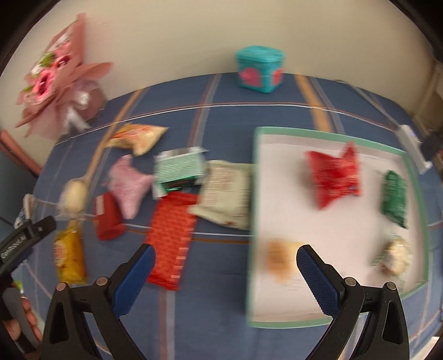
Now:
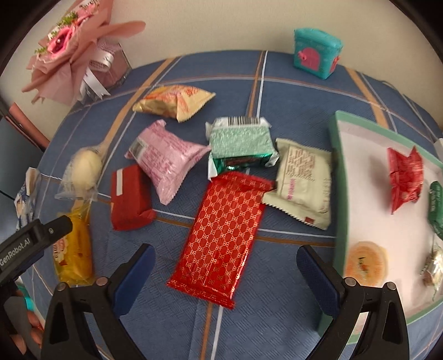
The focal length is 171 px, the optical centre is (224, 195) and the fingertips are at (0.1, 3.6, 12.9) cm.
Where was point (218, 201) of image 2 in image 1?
[164, 214]
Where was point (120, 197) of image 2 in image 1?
[102, 215]
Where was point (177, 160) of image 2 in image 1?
[136, 187]
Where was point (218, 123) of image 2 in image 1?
[162, 156]
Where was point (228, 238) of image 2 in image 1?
[170, 240]
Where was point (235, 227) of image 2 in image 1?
[174, 232]
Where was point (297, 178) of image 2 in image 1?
[218, 191]
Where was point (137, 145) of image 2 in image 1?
[109, 177]
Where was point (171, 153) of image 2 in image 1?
[130, 183]
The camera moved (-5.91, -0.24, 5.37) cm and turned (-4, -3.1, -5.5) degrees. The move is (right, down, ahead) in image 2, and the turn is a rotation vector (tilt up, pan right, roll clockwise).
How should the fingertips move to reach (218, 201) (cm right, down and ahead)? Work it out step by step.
Match in image 1: (164, 214)
Lens distortion: too large to triangulate
Depth by eye ≈ 15.0 cm
Right of the camera = (x − centre x) × depth / focal length = (218 − 224) × 15.0 / 171 = -0.5 cm
Down from the camera = (y − centre y) × depth / focal length = (201 − 195) × 15.0 / 171 = 0.5 cm
From the fingertips = (right, down, depth) − fingertips = (-0.5, 0.5, 15.0) − (0.1, 3.6, 12.9) = (-0.6, -3.1, 2.1) cm
If I closed now, would that point be between the fingertips? no
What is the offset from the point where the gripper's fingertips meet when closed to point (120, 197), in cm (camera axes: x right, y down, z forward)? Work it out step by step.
Match in image 1: (102, 215)
Lens distortion: too large to triangulate
Depth by eye ≈ 15.0 cm
Right of the camera ≈ -10.5 cm
Down from the camera ≈ 0.2 cm
From the fingertips = (right, down, depth) − fingertips = (-10.5, 0.2, 15.0) − (0.1, 3.6, 12.9) = (-10.6, -3.4, 2.1) cm
If I closed now, would that point be between the fingertips? no
